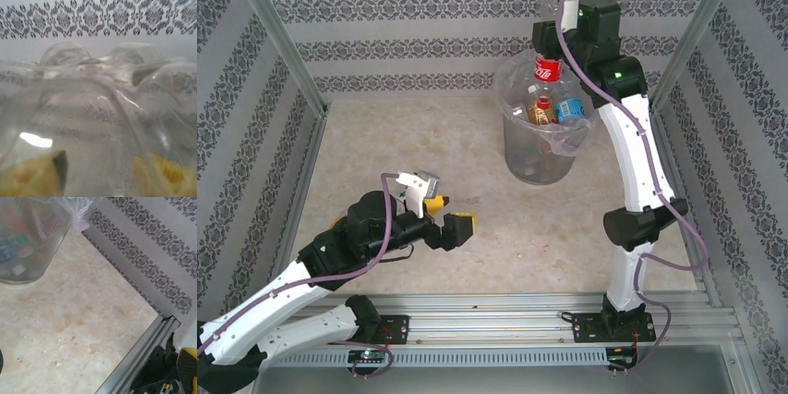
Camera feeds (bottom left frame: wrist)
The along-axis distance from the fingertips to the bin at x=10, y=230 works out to 28.6 centimeters.
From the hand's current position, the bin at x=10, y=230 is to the left.
